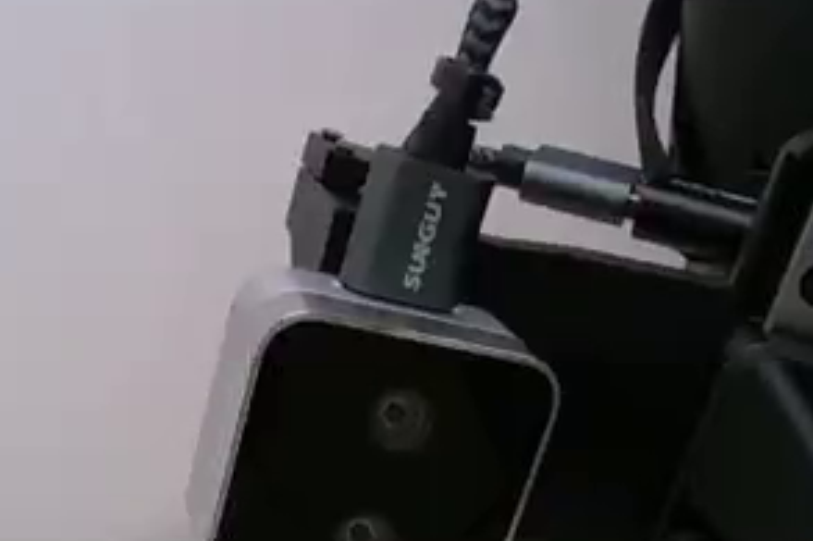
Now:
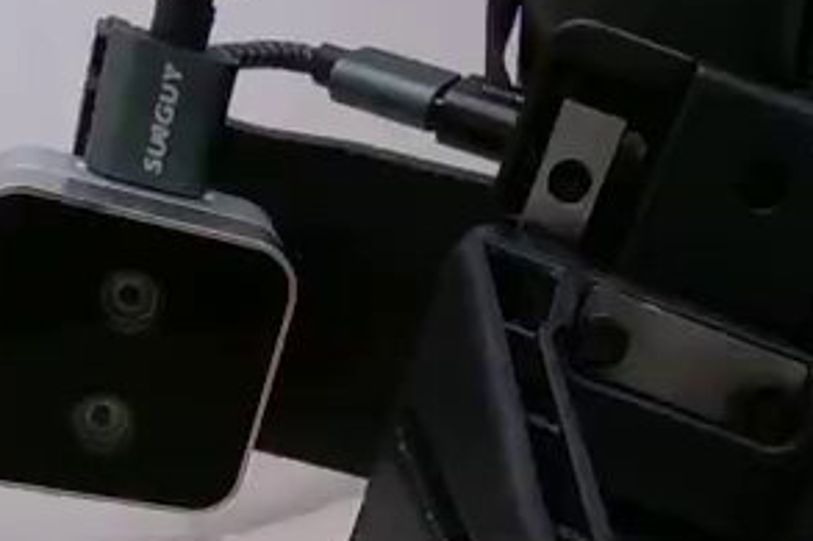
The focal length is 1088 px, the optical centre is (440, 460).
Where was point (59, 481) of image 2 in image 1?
moved
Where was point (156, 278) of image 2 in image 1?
moved
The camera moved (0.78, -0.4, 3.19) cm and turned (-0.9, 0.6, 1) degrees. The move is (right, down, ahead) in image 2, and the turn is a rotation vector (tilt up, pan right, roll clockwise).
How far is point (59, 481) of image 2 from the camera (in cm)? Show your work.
Same point in image 1: it moved, so can't triangulate
Depth by eye ≈ 14.7 cm
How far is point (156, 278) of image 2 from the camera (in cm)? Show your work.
Same point in image 1: it moved, so can't triangulate
Depth by eye ≈ 13.9 cm
